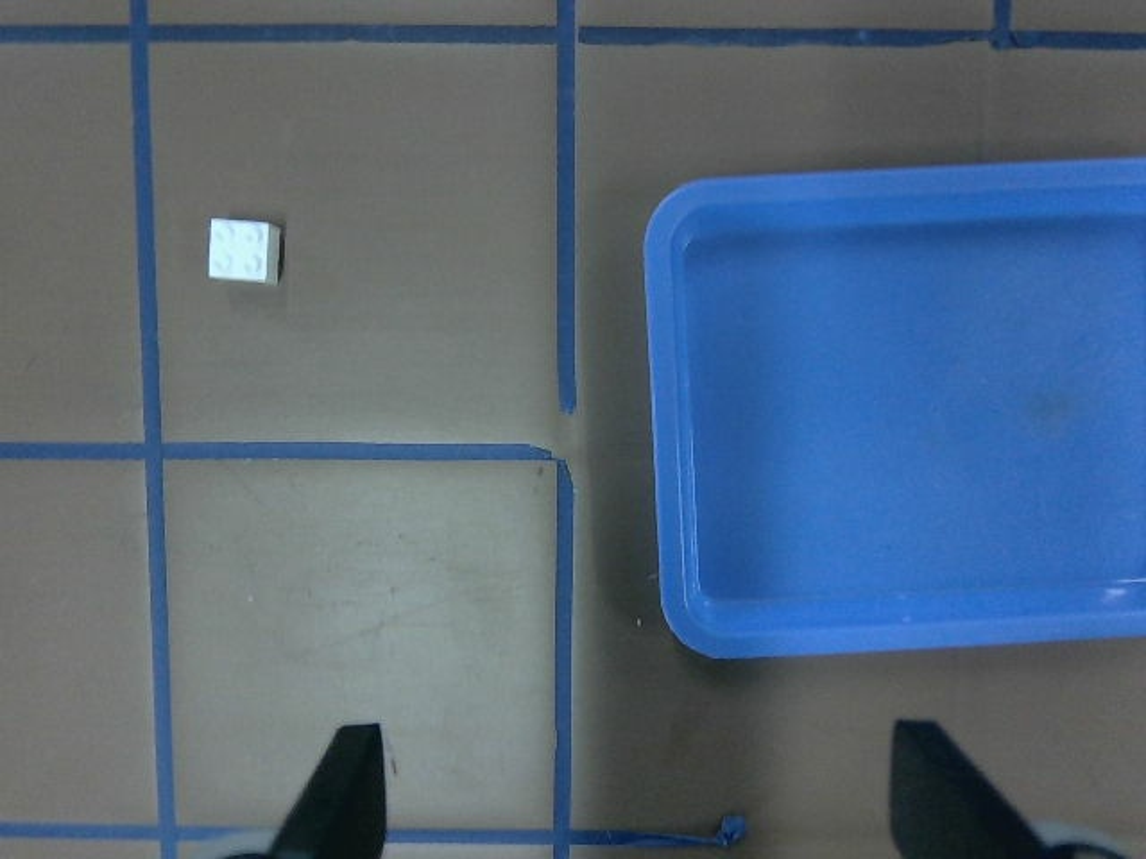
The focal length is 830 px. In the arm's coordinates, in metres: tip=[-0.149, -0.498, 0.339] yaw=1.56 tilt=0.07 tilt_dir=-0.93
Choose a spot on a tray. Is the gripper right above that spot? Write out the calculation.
Tray: at (667, 448)
Spot straight below the gripper: (628, 444)
Gap right in the image ≈ 0.020 m
Gap up in the image ≈ 0.005 m
Image right, in the arm's axes = (cos(yaw), sin(yaw)) = (cos(1.56), sin(1.56)) = (0.011, 1.000)
Image up, in the arm's axes = (-sin(yaw), cos(yaw)) = (-1.000, 0.011)
Move = gap right · image right + gap up · image up = 0.020 · (0.011, 1.000) + 0.005 · (-1.000, 0.011) = (-0.005, 0.020) m
Goal = tip + move = (-0.149, -0.498) + (-0.005, 0.020) = (-0.154, -0.478) m
Distance to move = √((-0.005)² + 0.020²) = 0.021 m
Lined up (within 0.02 m)? 0.021 ≥ 0.02, so no
